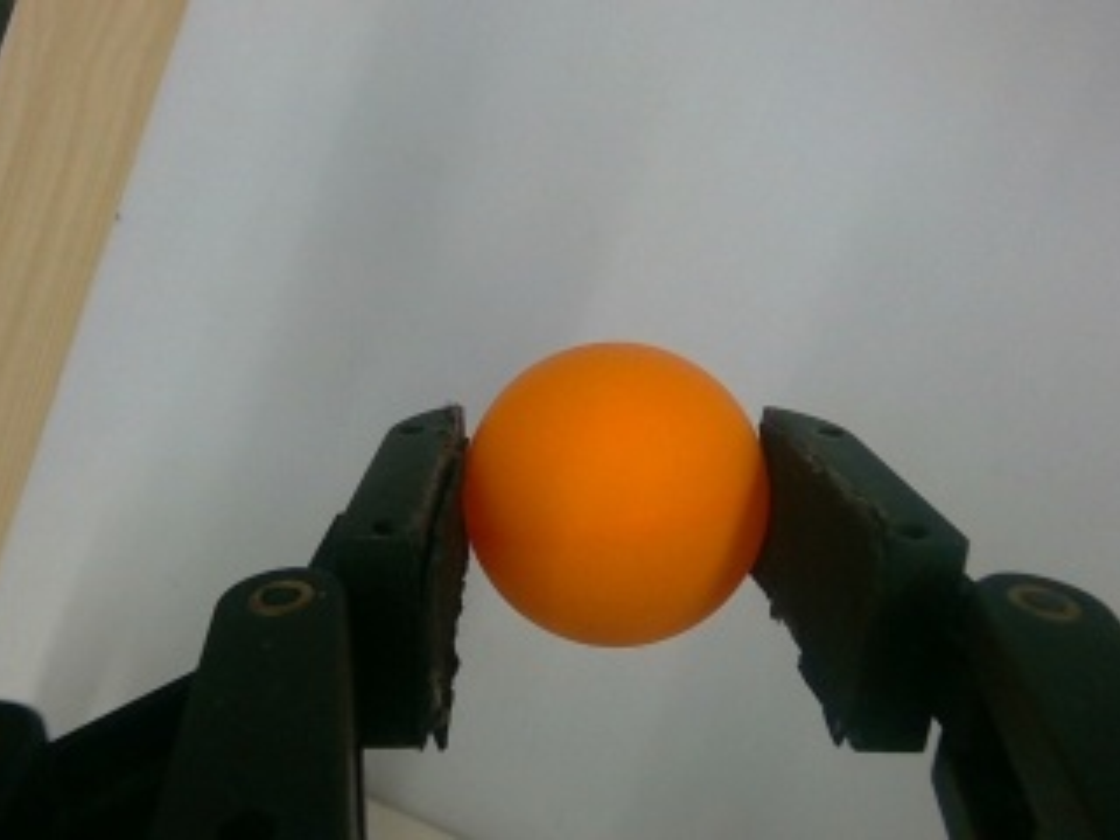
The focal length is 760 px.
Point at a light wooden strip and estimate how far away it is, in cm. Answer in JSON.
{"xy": [85, 50], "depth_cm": 32.4}
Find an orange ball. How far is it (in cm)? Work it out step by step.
Location: (614, 477)
Endpoints: (578, 347), (651, 639)
Apparent span = √((651 - 578)² + (639 - 347)²) = 301 px
True span ≈ 3.4 cm
Depth = focal length × true span / apparent span = 760 × 3.4 / 301 = 8.6 cm
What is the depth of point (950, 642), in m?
0.065
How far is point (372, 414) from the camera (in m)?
0.278
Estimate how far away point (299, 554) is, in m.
0.281
